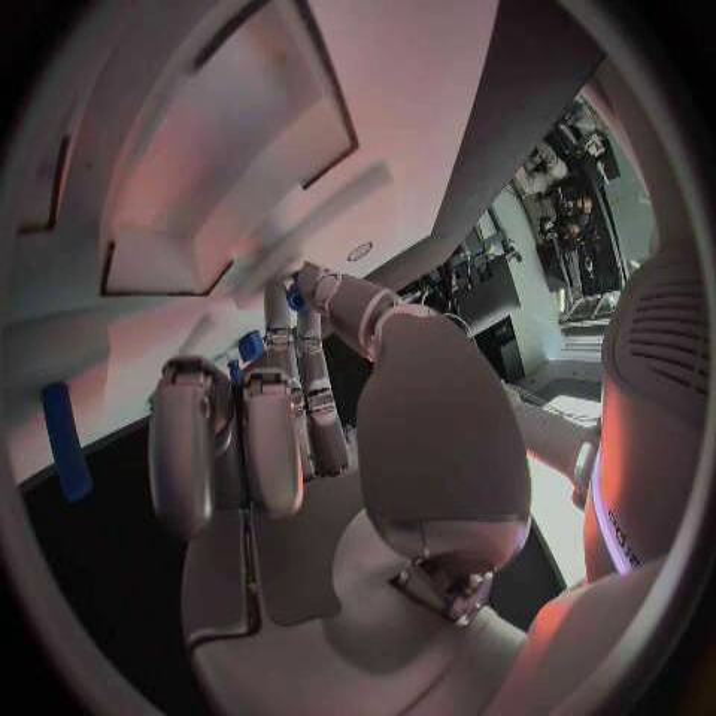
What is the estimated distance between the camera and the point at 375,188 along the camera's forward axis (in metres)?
0.090

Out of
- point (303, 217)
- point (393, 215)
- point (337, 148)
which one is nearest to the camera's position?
point (337, 148)

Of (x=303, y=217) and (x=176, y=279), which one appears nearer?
(x=176, y=279)

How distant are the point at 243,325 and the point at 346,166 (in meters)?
0.129

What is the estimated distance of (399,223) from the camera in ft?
0.480

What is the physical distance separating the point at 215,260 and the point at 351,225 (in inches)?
3.16

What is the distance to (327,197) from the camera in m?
0.081

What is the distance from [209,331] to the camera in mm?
126

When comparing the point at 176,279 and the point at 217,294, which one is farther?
the point at 217,294

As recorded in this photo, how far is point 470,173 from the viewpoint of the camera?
120 millimetres

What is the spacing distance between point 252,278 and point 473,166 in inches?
6.71

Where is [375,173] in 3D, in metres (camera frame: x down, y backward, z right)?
(-0.070, -0.081, 0.011)

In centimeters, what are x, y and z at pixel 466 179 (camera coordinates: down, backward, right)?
(-11.9, -12.7, 9.5)

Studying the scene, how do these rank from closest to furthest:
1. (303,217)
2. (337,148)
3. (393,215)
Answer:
(337,148) → (303,217) → (393,215)

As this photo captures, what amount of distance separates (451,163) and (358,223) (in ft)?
0.230

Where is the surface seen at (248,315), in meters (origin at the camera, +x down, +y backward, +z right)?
(-0.026, -0.144, -0.082)

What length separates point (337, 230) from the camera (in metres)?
0.107

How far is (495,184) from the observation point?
15.7 cm

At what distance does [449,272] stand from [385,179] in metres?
0.780

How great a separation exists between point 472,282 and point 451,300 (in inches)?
30.01

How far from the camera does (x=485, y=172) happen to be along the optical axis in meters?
0.125

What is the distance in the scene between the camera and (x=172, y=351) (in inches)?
4.34
